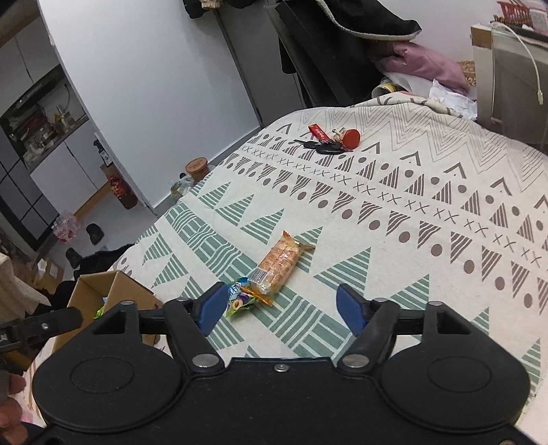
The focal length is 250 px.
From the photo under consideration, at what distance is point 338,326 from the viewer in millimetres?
247

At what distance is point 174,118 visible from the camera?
4.138ft

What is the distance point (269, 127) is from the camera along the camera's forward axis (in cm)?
63.9

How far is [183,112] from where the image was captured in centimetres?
128.3

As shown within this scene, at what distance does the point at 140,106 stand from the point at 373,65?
3.722 feet

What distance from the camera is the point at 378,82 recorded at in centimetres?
64.2

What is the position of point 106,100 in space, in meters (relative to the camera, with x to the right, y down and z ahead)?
(-0.886, -0.628, 0.954)

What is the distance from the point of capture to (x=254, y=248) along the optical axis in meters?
0.371

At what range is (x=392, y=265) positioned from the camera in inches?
10.71

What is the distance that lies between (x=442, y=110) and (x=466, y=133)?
0.256ft

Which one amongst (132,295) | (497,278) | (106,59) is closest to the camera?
(497,278)

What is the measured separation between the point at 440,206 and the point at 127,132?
4.556 feet

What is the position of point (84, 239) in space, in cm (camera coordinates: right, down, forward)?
(-157.3, 11.6, 160.3)

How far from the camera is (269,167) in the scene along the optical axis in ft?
1.645

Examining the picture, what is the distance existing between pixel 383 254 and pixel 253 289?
0.525 feet

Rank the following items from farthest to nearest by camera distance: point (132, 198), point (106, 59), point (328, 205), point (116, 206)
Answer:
1. point (116, 206)
2. point (132, 198)
3. point (106, 59)
4. point (328, 205)

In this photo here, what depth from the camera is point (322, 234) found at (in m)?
0.347

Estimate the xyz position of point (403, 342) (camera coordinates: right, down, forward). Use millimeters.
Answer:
(114, 109, 201)

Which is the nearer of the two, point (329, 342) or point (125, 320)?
point (125, 320)

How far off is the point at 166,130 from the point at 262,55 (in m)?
0.681

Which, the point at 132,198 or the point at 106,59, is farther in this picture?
the point at 132,198

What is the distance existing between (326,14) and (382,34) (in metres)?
0.174

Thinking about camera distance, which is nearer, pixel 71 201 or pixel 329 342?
pixel 329 342
